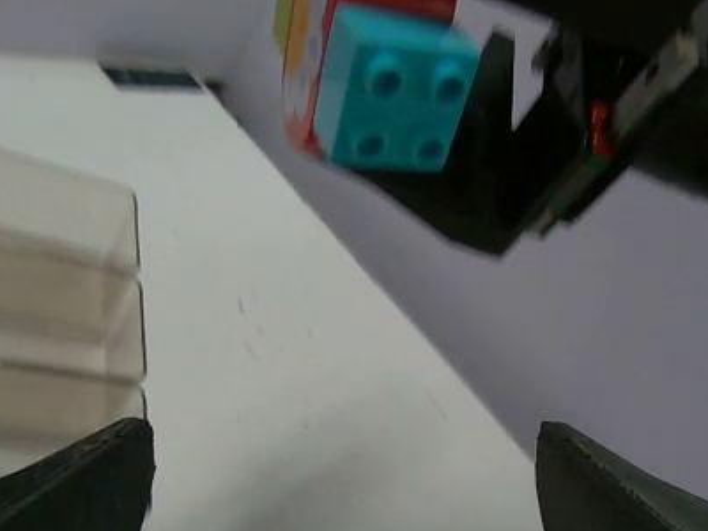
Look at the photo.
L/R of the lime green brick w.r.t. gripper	Left
